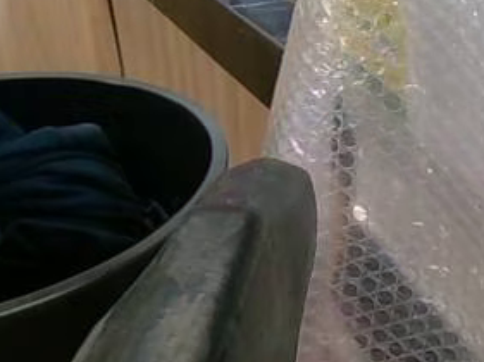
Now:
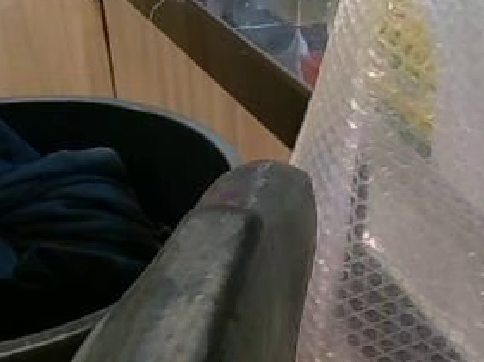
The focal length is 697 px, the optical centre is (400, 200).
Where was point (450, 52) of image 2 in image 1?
[411, 5]
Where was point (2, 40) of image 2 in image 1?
[11, 29]
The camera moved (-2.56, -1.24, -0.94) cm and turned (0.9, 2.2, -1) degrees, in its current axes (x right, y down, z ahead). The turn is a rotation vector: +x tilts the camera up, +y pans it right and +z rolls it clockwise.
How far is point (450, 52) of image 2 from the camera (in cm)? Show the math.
In image 1: (411, 5)
Lens distortion: small
Corrected for the turn = (411, 5) rotated by (-0.9, -2.2, 1) degrees = (388, 17)
Parallax in x = 388 − 450 = -62 px
Pixels from centre = 388 − 400 = -12 px
Depth = (focal length × move right − pixels from centre × move ahead) / parallax = (697 × (-2.56) − (-12) × (-0.94)) / (-62) = (-1784.32 − 11.28) / (-62) = -1795.6 / (-62) = 29.0 cm
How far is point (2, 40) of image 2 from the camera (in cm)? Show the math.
In image 1: (11, 29)
Lens distortion: small
Corrected for the turn = (11, 29) rotated by (-0.9, -2.2, 1) degrees = (-20, 30)
Parallax in x = -20 − 2 = -22 px
Pixels from centre = -20 − 400 = -420 px
Depth = (focal length × move right − pixels from centre × move ahead) / parallax = (697 × (-2.56) − (-420) × (-0.94)) / (-22) = (-1784.32 − 394.8) / (-22) = -2179.12 / (-22) = 99.1 cm
